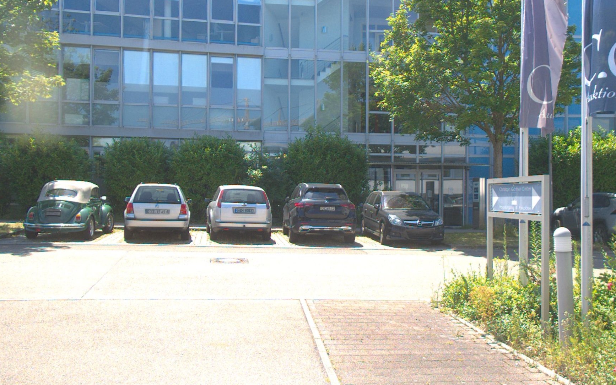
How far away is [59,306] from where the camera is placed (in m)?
7.20

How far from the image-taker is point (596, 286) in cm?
608

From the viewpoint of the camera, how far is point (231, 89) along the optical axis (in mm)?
25609

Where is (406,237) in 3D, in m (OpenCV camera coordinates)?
(2.74, 1.18, 15.79)

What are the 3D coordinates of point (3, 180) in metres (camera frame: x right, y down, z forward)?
(-11.46, -0.42, 22.01)

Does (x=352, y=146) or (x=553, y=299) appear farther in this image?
(x=352, y=146)

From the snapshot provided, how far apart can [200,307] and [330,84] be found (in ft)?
71.0

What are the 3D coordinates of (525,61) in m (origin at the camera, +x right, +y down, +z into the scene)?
(2.87, -1.64, 7.47)

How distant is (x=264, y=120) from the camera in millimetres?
25819

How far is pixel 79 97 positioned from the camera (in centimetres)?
2434

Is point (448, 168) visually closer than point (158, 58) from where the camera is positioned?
No

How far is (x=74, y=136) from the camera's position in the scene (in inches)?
951

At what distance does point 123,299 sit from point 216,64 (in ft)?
66.1

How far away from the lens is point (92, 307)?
7.12 metres

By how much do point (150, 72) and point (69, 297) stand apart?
60.2 feet

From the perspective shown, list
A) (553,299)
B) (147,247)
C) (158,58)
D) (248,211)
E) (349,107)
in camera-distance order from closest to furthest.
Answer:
(553,299), (147,247), (248,211), (158,58), (349,107)

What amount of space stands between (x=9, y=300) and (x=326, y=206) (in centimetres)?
928

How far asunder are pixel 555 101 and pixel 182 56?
2034cm

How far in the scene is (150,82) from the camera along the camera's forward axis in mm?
24870

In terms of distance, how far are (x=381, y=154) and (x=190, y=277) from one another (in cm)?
1758

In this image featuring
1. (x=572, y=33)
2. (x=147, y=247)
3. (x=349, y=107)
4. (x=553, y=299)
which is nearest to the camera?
(x=553, y=299)

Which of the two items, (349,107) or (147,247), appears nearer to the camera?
(147,247)

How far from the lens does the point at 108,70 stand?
26.6 m
